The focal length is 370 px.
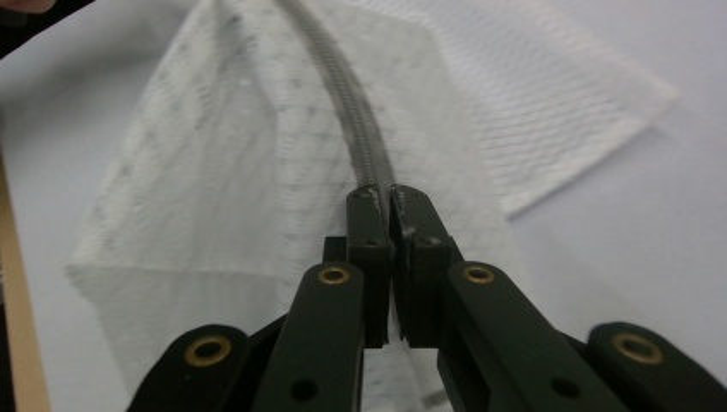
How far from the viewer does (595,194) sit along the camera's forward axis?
16.2cm

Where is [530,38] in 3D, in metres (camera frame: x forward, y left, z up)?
(0.214, -0.097, 0.097)

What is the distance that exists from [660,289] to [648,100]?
9.4 cm

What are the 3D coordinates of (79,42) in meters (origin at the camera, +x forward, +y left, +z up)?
(0.347, 0.266, 0.153)

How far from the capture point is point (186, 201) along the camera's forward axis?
213mm

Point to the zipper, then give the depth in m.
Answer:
(360, 121), 0.145 m

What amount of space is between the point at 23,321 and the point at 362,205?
0.228 meters

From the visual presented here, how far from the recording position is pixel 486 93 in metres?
0.202

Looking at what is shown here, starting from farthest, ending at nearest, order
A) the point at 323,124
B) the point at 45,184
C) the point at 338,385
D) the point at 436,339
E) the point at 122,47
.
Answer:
the point at 122,47
the point at 45,184
the point at 323,124
the point at 436,339
the point at 338,385

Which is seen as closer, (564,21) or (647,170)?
(647,170)

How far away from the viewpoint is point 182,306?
7.51 inches

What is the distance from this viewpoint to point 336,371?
5.1 centimetres

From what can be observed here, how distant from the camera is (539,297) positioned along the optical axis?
14.8 cm

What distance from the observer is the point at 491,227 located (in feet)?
0.533

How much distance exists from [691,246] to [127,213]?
272 millimetres

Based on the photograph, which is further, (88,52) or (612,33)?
(88,52)

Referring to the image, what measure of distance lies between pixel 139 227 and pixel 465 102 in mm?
195

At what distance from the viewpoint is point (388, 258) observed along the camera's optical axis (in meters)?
0.078
